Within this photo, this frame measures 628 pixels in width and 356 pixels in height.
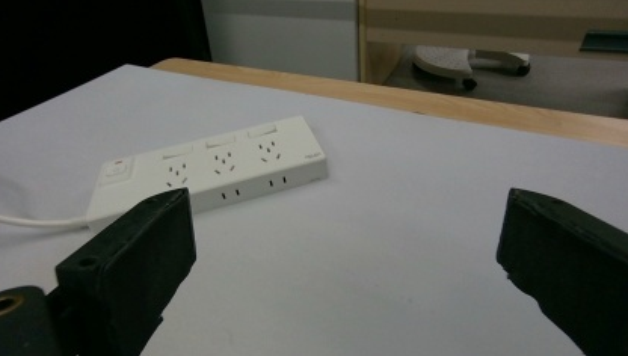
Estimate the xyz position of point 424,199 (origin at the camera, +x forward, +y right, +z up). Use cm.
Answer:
(28.1, 9.5, -1.9)

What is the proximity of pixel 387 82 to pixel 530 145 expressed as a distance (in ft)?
5.162

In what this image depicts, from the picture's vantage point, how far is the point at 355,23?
1.394 metres

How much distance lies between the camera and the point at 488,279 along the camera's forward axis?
21.9 cm

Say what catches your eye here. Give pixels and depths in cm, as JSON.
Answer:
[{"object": "strip", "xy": [213, 166], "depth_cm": 30.8}]

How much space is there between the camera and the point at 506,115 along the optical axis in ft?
1.316

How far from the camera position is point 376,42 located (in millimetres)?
1550

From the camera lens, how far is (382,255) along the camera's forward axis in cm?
24.2

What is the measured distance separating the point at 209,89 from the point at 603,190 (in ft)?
1.584

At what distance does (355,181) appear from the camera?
0.308 meters

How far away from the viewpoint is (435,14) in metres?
1.264

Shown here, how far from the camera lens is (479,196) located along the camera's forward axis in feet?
0.911

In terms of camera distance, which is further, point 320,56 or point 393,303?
point 320,56

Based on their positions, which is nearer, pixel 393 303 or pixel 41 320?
pixel 41 320

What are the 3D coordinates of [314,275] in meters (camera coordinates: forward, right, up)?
(0.236, 0.001, -0.070)

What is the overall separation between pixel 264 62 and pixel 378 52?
0.587 m

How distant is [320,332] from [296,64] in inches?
62.65

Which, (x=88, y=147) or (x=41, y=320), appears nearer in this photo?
(x=41, y=320)
